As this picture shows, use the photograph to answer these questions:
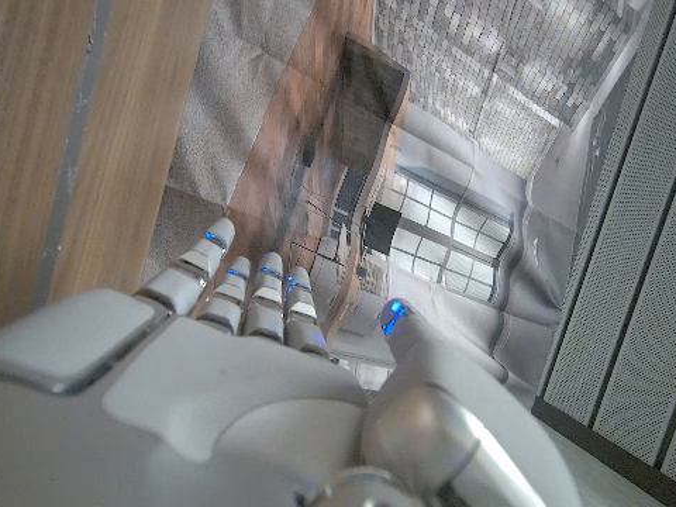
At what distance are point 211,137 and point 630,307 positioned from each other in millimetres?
1511

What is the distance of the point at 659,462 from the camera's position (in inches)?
41.16

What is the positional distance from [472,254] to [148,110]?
1.877 feet

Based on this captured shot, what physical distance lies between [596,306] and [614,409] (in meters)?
0.35

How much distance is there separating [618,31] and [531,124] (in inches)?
11.50

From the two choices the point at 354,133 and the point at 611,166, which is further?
the point at 611,166

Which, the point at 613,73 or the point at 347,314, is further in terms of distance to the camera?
the point at 613,73

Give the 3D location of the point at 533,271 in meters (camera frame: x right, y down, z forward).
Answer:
(0.406, 0.035, 0.677)

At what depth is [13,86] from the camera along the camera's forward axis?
0.412 feet

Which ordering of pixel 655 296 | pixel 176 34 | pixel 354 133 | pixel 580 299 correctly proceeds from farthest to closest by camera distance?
pixel 580 299, pixel 655 296, pixel 354 133, pixel 176 34

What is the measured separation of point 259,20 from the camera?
1.494 ft

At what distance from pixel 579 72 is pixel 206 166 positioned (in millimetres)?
758

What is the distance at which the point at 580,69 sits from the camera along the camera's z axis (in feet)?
2.22

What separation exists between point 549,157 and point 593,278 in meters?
0.94

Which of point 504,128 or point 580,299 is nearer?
point 504,128

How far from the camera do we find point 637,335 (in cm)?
116.8

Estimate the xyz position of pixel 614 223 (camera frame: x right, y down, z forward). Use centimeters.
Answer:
(110.1, -11.0, 131.0)

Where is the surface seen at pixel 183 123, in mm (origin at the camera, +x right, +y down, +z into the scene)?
(-214, -165, 423)

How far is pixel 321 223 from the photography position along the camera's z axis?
0.50 m

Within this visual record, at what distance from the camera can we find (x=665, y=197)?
3.896 ft

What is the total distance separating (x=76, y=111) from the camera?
175 mm

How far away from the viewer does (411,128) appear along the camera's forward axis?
0.55m

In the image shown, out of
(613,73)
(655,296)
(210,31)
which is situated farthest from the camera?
(655,296)
